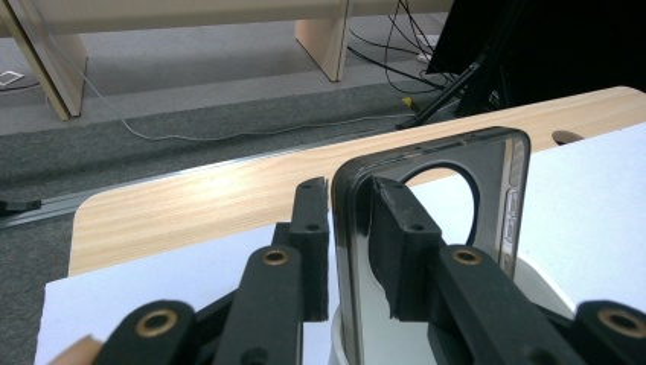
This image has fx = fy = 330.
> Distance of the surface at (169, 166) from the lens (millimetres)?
1250 mm.
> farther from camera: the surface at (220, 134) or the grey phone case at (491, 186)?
The surface at (220, 134).
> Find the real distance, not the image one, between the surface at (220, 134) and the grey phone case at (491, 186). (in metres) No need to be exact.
1.37 m.
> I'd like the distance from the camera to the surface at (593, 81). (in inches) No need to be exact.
42 in.
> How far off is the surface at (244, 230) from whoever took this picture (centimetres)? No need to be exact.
29 cm.
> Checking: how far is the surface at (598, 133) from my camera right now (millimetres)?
441 mm.
